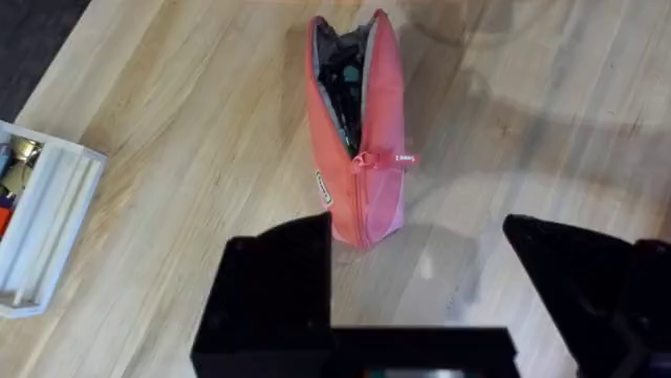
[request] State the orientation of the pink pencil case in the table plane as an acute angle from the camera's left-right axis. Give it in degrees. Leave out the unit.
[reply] 84
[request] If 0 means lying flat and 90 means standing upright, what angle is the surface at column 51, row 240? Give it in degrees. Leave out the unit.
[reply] 10
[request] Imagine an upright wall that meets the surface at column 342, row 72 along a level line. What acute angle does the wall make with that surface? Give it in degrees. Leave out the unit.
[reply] 77
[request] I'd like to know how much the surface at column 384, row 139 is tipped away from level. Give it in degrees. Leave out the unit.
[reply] 42
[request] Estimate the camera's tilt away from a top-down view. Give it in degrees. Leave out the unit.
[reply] 11
